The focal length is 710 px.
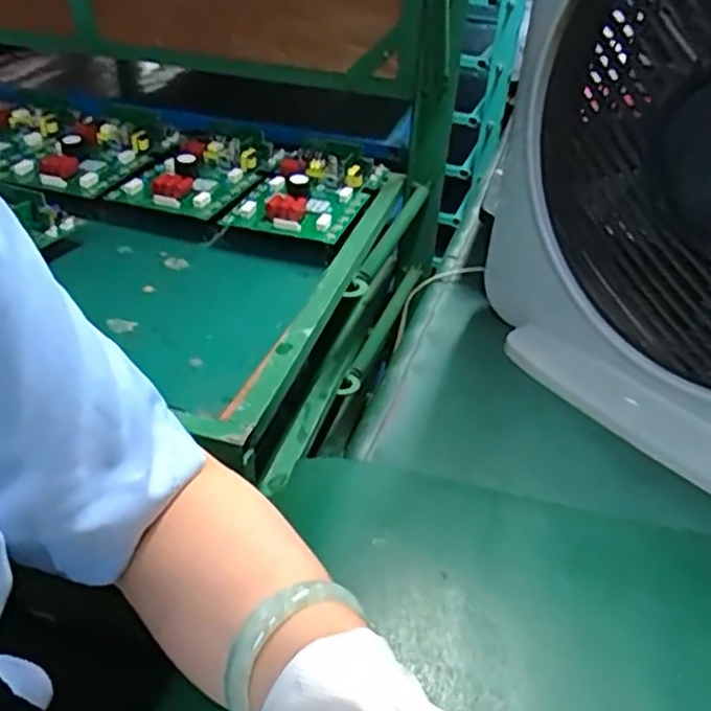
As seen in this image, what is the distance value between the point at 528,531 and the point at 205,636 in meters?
0.21

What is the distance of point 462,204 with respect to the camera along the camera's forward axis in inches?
59.91

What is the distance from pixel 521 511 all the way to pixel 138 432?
240 millimetres

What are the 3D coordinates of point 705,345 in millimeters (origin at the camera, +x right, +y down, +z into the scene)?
(236, -7, 482)

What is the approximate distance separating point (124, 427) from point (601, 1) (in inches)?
15.14

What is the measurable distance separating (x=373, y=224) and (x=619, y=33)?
359mm

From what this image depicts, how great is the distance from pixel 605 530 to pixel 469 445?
10.4 centimetres

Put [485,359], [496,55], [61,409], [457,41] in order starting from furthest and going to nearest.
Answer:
[496,55], [457,41], [485,359], [61,409]

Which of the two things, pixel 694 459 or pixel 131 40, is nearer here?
pixel 694 459

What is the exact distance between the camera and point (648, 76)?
436mm

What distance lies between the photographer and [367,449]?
18.84 inches

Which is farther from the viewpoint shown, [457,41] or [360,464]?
[457,41]

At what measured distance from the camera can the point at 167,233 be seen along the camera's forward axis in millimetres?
739

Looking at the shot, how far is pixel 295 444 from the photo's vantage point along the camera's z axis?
0.66m

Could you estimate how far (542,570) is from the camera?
0.41 meters

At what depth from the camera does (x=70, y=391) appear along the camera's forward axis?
30.4 centimetres

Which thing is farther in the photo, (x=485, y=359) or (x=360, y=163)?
(x=360, y=163)

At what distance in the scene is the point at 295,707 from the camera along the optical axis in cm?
26.3

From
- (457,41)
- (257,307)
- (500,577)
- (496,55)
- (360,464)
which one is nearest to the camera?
(500,577)

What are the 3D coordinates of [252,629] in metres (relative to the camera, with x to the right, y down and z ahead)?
(-0.043, 0.115, 0.298)

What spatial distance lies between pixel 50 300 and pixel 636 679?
0.34m

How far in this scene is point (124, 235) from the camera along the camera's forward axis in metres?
0.72

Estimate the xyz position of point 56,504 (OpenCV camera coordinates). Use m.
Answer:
(-0.129, 0.065, 0.309)
